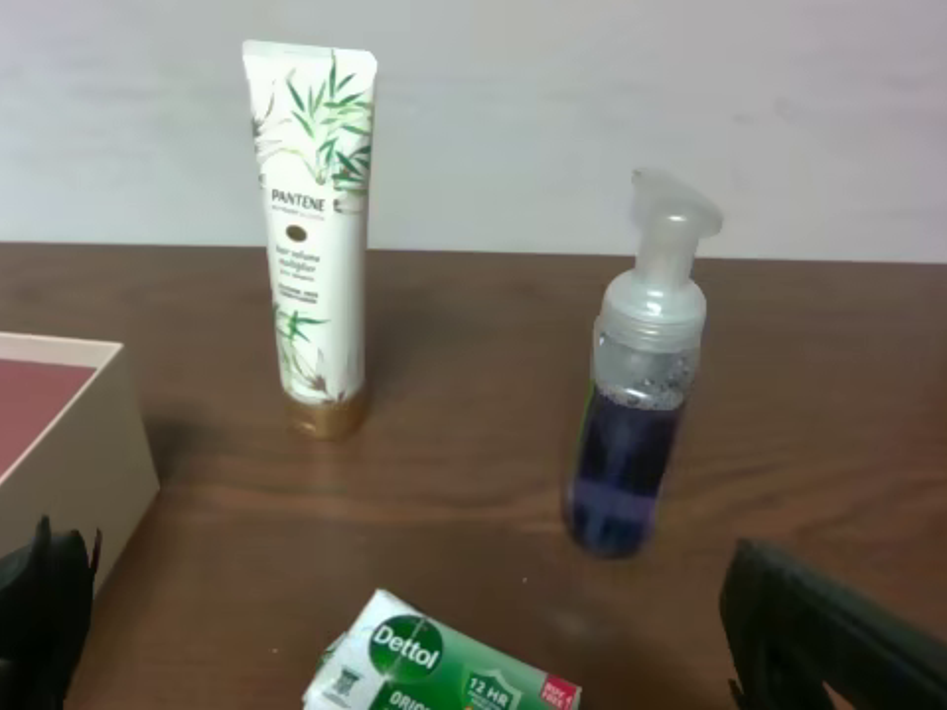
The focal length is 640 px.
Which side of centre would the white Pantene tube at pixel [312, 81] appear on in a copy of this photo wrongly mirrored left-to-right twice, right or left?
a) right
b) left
b) left
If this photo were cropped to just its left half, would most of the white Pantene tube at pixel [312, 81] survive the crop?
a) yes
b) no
a) yes
